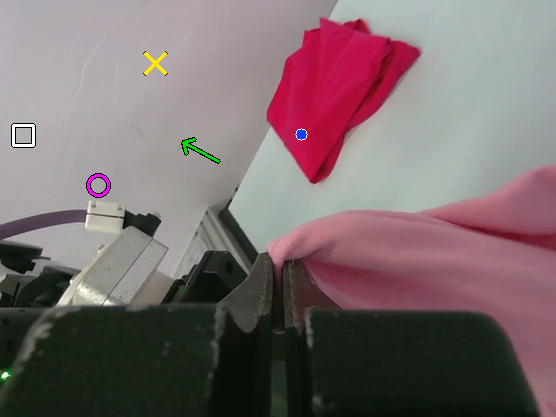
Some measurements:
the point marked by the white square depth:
22.8 inches.
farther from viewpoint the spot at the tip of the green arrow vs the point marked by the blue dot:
The spot at the tip of the green arrow.
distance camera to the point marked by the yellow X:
24.1 inches.
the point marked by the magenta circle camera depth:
26.8 inches.
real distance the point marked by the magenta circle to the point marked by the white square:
5.9 inches.
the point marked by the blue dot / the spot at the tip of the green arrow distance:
11.4 inches.
